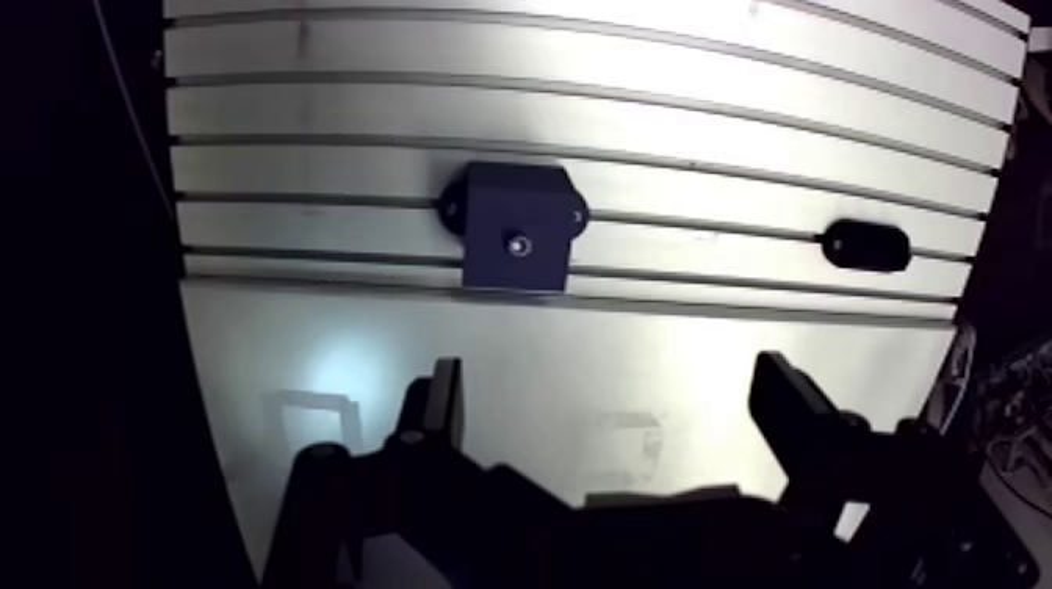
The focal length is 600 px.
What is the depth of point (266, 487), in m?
0.596
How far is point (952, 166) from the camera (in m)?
0.456
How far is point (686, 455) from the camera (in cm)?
58.5
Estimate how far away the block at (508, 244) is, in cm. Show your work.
Physical span ~ 9.5 cm
Endpoints: (506, 290), (514, 163)
Span in pixels = sqrt((514 - 506)**2 + (290 - 163)**2) = 127 px
Depth = focal length * physical span / span in pixels = 600 * 9.5 / 127 = 44.9 cm
